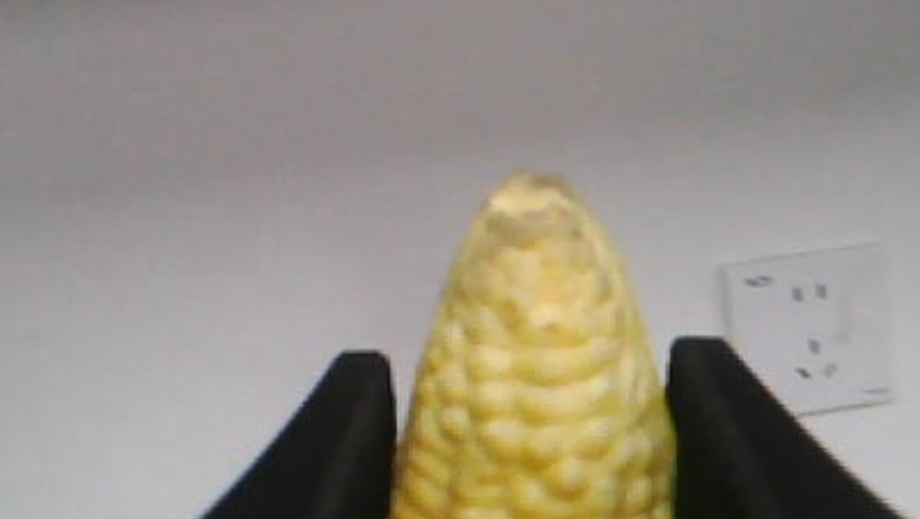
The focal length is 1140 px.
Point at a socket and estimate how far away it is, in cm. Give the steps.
Pixel: (806, 324)
Opposite edges: (799, 252), (820, 414)
Span in pixels = sqrt((820 - 799)^2 + (414 - 252)^2) = 163 px
Physical span: about 9.0 cm
Distance = focal length * physical span / span in pixels = 1140 * 9.0 / 163 = 62.9 cm
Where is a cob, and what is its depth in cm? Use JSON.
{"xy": [533, 506], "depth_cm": 9.0}
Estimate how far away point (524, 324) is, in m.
0.103
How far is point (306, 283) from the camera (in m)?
0.606
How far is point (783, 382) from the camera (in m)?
0.618
